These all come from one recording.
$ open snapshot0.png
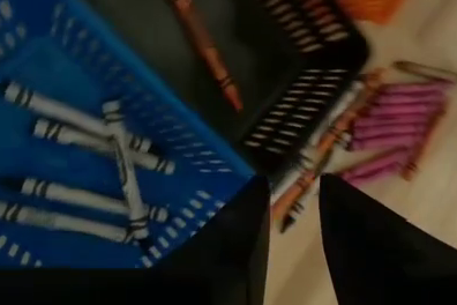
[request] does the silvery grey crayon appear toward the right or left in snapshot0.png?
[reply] left
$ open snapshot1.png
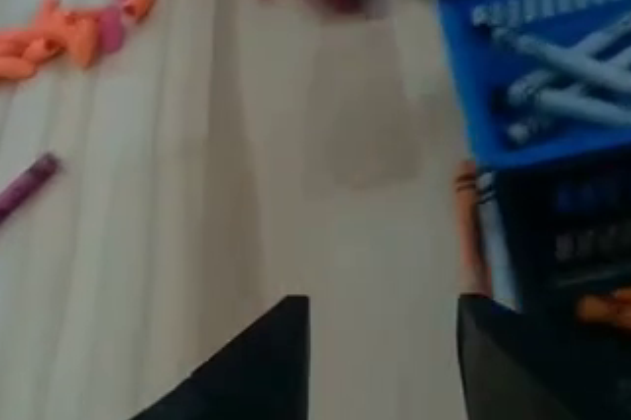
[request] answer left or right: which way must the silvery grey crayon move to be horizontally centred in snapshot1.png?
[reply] left
